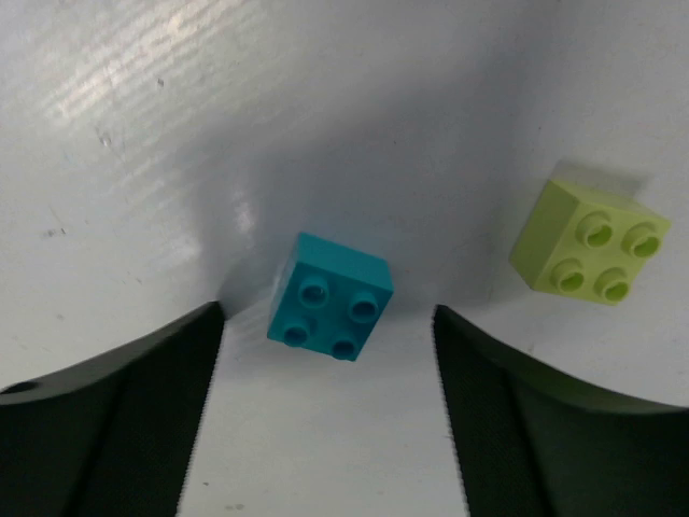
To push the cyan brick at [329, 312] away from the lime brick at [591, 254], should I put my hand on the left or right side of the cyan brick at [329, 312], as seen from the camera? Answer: right
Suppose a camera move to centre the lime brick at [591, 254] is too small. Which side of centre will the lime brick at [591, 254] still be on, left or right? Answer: right
